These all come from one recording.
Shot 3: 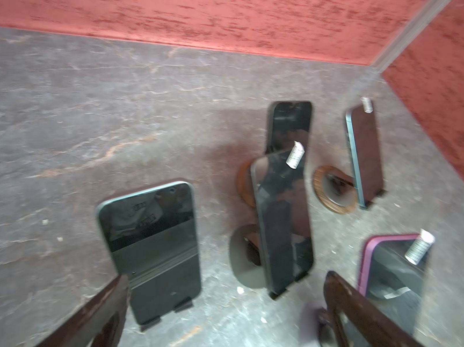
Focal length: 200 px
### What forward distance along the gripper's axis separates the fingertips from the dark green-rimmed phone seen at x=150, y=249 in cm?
Approximately 6.1 cm.

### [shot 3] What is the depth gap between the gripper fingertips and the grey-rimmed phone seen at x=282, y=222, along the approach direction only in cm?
Approximately 10.7 cm.

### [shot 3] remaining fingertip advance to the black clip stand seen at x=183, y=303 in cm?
Approximately 7.3 cm.

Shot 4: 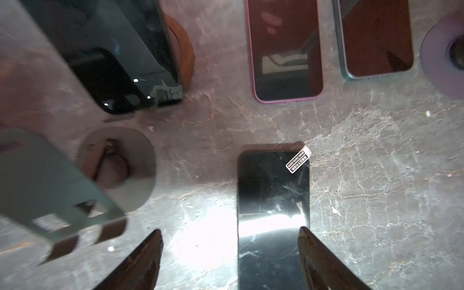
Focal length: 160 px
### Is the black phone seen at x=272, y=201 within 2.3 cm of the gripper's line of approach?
No.

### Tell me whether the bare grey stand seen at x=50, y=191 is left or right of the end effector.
Left.

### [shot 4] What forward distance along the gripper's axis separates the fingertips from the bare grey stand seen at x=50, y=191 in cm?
Approximately 0.9 cm.

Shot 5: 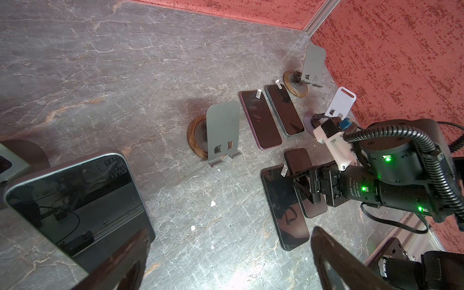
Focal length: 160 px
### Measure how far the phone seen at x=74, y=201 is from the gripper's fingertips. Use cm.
Approximately 13.2 cm.

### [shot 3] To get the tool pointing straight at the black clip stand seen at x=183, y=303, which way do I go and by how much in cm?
Left 4.7 cm; down 13.2 cm.

